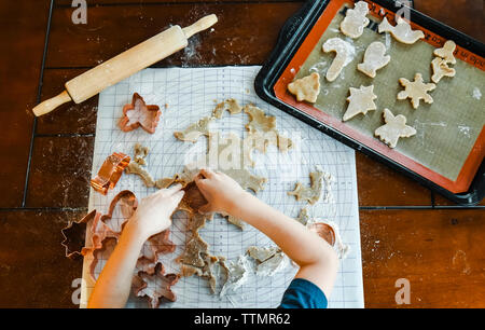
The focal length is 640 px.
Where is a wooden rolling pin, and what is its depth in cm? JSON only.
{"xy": [125, 64], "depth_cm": 125.5}
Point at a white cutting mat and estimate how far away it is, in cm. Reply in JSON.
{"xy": [271, 164], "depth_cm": 126.0}
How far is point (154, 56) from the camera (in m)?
1.264
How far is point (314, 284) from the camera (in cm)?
110.7
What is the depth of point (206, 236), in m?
1.231
